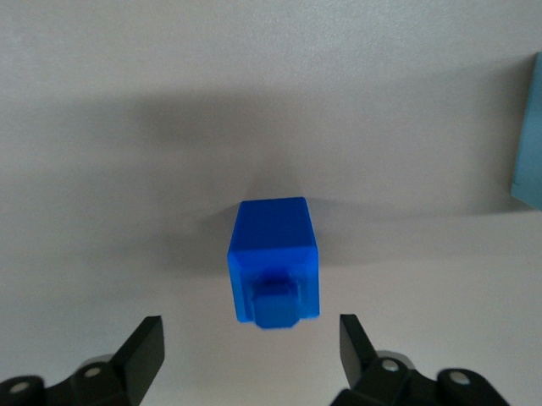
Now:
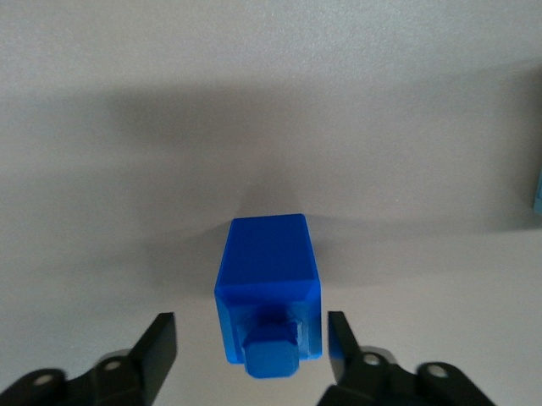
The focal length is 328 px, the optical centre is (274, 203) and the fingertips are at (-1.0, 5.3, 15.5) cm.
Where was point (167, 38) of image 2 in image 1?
[185, 41]
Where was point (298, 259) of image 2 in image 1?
[299, 231]
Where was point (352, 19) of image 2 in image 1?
[347, 24]
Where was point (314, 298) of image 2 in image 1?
[312, 261]
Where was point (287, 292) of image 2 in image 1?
[289, 256]
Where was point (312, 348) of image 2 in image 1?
[310, 307]
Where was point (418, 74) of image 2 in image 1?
[405, 72]
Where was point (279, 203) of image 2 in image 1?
[282, 188]
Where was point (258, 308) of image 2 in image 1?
[265, 270]
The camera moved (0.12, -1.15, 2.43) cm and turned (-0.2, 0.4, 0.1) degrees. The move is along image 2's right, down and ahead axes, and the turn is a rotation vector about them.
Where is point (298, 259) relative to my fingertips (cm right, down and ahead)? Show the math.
In image 1: (299, 231)
Lens distortion: small
With the camera's turn undone = (299, 231) rotated by (0.2, -0.4, -0.1) degrees = (297, 230)
Shift in y = 230 - 259 = -29 px
Pixels from centre = 230 - 203 = 27 px
Depth = (focal length · move down - pixels from centre · move ahead) / shift = (328 · (-1.15) - 27 · 2.43) / (-29) = (-377.2 - 65.61) / (-29) = -442.81 / (-29) = 15.3 cm
Right of the camera = (x - centre x) · depth / focal length = (298 - 274) · 15.3 / 328 = 1.1 cm
Down from the camera = (y - centre y) · depth / focal length = (259 - 203) · 15.3 / 328 = 2.6 cm
From the fingertips = (right, down, depth) - fingertips = (1.1, 2.6, 15.3) - (-1.0, 5.3, 15.5) = (2.1, -2.7, -0.2) cm
If I closed now, would that point be between the fingertips? no
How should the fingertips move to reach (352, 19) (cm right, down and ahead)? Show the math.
In image 1: (347, 24)
Lens distortion: small
With the camera's turn undone = (347, 24) rotated by (0.2, -0.4, -0.1) degrees = (344, 23)
Shift in x = 344 - 352 = -8 px, too small to triangulate
Estimated depth ≈ 16.1 cm
Right of the camera ≈ 3.9 cm
Down from the camera ≈ -9.2 cm
From the fingertips = (right, down, depth) - fingertips = (3.9, -9.2, 16.1) - (-1.0, 5.3, 15.5) = (4.9, -14.5, 0.6) cm
If I closed now, would that point be between the fingertips? no
